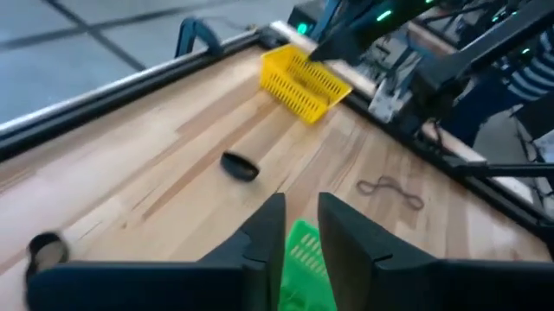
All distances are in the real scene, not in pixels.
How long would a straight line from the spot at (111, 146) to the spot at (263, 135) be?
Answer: ~8 inches
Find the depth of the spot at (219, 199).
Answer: ~13 inches
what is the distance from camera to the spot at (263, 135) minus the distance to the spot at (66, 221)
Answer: ~7 inches
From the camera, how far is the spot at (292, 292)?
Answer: ~12 inches
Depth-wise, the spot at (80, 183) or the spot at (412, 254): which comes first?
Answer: The spot at (412, 254)
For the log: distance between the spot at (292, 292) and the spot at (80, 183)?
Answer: ~10 inches
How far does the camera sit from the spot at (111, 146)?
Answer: ~13 inches
